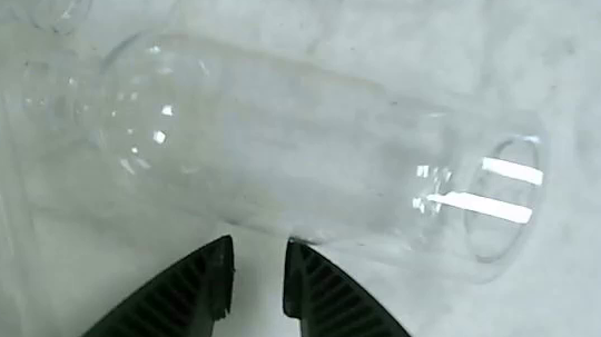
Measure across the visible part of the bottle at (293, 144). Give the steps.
Physical size: about 5.5 cm
Endpoints: (278, 233), (307, 64)
Size in pixels = sqrt((307 - 278)^2 + (233 - 64)^2) = 171 px
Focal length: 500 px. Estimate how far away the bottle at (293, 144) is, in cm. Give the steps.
Depth = focal length * physical size / size in pixels = 500 * 5.5 / 171 = 16.1 cm
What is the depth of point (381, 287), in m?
0.165
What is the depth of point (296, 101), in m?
0.160
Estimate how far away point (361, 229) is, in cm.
16.4
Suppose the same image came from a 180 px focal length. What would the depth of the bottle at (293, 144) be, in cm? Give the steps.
Depth = focal length * physical size / size in pixels = 180 * 5.5 / 171 = 5.8 cm
